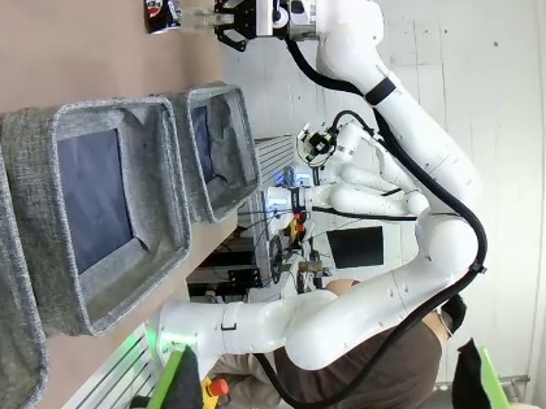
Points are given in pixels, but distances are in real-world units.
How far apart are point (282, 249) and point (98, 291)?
182.1 centimetres

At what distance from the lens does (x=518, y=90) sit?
128.45 inches

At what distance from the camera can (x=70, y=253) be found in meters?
0.385

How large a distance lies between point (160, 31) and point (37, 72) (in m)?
0.309

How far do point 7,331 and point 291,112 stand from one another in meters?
3.518

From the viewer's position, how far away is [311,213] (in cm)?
273.3

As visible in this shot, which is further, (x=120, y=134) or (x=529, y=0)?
(x=529, y=0)

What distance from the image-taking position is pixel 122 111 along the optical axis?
60.4 centimetres

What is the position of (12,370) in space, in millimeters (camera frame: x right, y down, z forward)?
(-218, 133, 332)

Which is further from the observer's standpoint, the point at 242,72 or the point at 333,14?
the point at 242,72

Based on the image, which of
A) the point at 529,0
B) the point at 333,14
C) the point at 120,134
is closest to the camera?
the point at 120,134

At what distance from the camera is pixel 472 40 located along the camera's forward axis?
3259 millimetres

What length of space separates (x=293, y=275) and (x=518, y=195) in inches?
85.86

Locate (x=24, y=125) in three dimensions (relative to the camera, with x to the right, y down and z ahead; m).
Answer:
(-0.220, -0.073, 0.375)

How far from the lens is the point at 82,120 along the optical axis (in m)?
0.527

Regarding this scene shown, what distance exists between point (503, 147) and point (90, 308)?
3.562m

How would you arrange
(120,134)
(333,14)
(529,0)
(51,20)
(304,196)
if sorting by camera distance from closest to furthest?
(51,20) → (120,134) → (333,14) → (304,196) → (529,0)

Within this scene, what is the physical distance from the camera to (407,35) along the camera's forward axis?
132.17 inches

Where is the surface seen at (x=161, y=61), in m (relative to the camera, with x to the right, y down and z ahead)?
(-0.193, -0.247, 0.777)

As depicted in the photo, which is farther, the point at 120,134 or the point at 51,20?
the point at 120,134

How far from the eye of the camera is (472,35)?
3.252 m

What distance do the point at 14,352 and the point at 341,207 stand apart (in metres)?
1.862

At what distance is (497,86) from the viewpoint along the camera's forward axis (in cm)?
329.4
